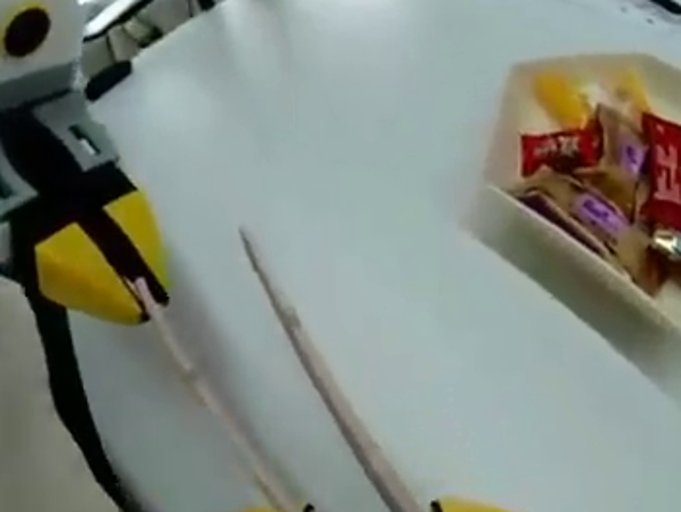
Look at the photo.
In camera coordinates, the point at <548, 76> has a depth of 0.222 metres.
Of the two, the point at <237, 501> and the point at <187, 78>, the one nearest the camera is the point at <237, 501>.
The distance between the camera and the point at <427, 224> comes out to 0.211 metres.
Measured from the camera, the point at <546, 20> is 0.323 metres away.
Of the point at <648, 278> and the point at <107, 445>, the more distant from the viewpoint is the point at <107, 445>.
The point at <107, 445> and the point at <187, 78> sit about 0.427 metres from each other.
